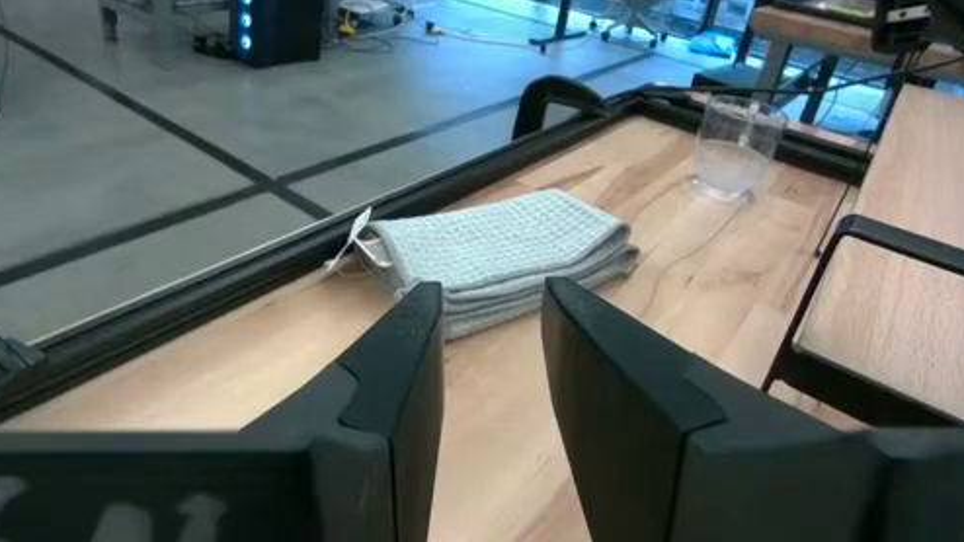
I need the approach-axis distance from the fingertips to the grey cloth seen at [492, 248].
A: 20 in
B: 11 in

B: 11 in

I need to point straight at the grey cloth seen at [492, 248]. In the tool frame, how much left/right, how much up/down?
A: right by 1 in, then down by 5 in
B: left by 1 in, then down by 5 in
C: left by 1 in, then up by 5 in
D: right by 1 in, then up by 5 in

A: right by 1 in, then down by 5 in

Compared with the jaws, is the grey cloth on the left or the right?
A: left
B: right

B: right

